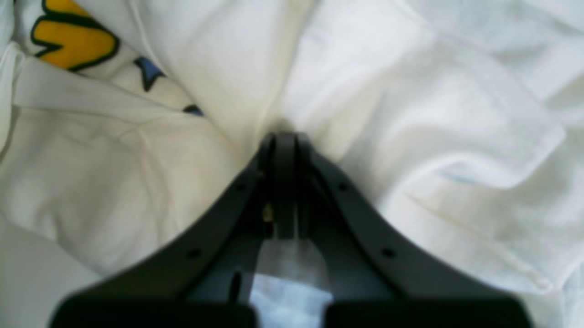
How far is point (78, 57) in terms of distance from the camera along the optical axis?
16.1cm

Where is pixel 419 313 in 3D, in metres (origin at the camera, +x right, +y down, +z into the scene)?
(0.020, 0.024, 0.039)

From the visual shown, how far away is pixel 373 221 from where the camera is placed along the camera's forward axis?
0.07 m

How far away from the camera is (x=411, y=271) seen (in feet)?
0.18

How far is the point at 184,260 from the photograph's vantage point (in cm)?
5.8

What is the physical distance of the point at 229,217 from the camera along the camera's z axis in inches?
2.83

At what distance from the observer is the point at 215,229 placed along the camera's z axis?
2.65 inches

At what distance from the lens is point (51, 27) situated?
0.16m

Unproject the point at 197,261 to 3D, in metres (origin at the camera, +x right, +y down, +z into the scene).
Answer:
(-0.022, 0.022, 0.057)

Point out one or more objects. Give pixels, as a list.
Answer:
- T-shirt (411, 113)

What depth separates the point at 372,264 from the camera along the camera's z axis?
58 millimetres
